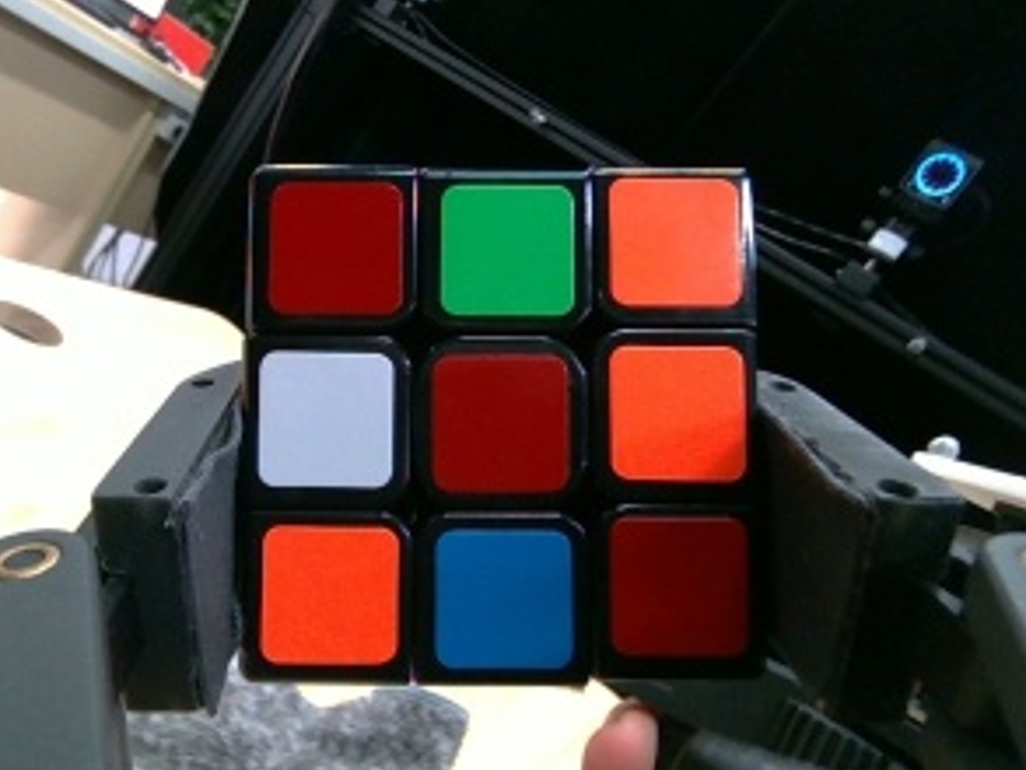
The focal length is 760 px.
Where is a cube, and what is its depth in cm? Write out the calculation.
Pixel: (505, 421)
Opposite edges: (500, 173), (500, 680)
Span in pixels = 680 - 173 = 507 px
Real span ≈ 6.0 cm
Distance = focal length × real span / span in pixels = 760 × 6.0 / 507 = 9.0 cm
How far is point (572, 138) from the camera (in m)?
1.277
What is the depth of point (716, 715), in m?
0.164
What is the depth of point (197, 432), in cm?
8.6
